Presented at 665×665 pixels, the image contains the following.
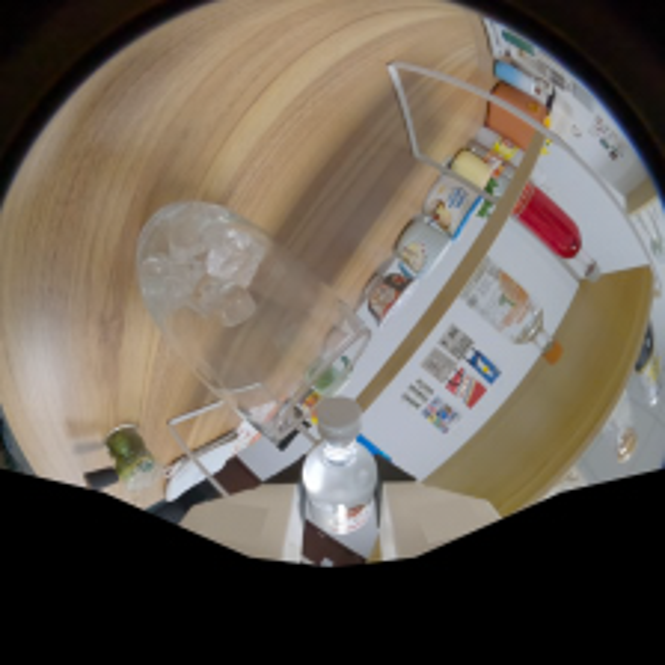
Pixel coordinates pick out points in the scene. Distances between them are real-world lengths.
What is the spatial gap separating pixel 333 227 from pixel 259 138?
173 mm

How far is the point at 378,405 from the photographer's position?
6.780 ft

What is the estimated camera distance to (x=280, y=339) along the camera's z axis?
7.7 cm

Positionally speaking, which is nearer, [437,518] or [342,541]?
[437,518]

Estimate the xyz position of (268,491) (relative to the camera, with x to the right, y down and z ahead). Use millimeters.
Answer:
(-26, 64, 90)

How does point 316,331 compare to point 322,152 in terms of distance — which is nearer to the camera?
point 316,331

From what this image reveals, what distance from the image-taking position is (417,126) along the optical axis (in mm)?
251

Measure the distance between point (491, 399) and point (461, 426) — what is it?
1.065 ft

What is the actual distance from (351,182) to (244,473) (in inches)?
121.71

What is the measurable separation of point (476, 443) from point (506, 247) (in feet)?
6.223

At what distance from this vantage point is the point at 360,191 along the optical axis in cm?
28.3

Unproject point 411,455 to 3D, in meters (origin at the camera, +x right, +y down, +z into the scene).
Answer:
(0.678, 1.050, 1.999)

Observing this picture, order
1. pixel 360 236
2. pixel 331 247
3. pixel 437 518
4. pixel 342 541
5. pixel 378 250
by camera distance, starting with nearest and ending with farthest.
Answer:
pixel 437 518, pixel 331 247, pixel 360 236, pixel 378 250, pixel 342 541

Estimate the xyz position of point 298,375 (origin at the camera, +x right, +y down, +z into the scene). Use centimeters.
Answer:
(-1.0, 1.2, 7.4)

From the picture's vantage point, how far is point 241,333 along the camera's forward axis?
7.8 cm

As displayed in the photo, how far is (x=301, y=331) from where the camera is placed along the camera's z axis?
79mm

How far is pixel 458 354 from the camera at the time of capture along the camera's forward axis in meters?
1.796

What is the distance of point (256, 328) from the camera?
7.8cm

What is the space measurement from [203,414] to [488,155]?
0.792 meters

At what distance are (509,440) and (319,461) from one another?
24.2 centimetres

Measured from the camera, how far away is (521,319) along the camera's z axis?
14.0 cm

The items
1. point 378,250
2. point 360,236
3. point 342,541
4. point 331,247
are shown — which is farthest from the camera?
point 342,541
